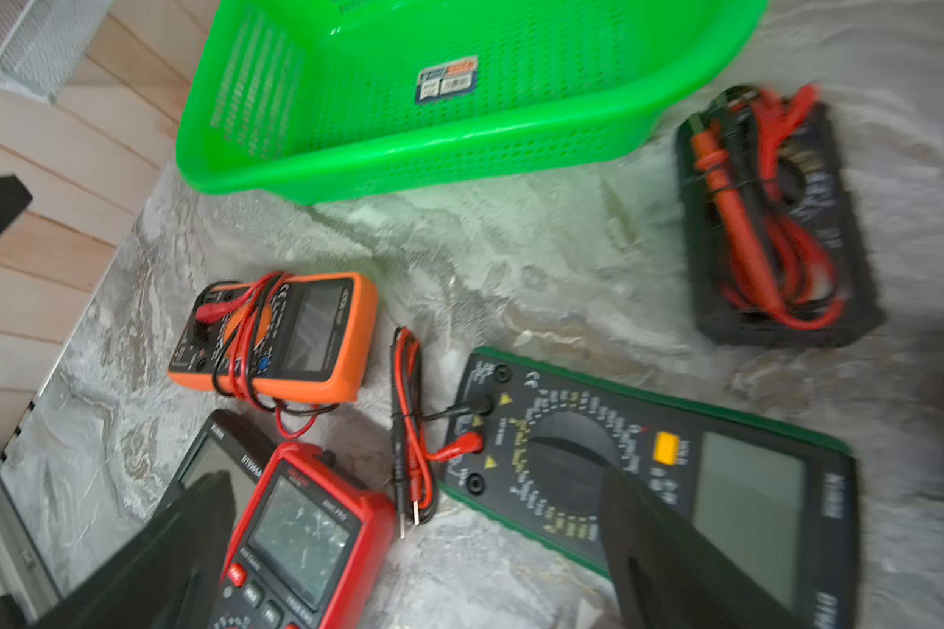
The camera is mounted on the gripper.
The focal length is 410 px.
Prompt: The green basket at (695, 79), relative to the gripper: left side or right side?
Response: right

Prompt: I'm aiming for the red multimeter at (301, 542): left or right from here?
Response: left

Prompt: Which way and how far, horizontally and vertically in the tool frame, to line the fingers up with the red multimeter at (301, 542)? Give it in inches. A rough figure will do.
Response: left 3 and down 6

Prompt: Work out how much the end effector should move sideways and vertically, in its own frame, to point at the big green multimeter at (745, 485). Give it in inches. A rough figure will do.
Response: right 5 and down 3

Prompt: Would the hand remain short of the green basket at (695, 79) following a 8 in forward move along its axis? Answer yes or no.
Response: no

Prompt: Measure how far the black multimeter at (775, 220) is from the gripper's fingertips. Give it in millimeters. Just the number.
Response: 202

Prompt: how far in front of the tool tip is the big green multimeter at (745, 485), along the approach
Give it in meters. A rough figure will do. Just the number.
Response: 0.06

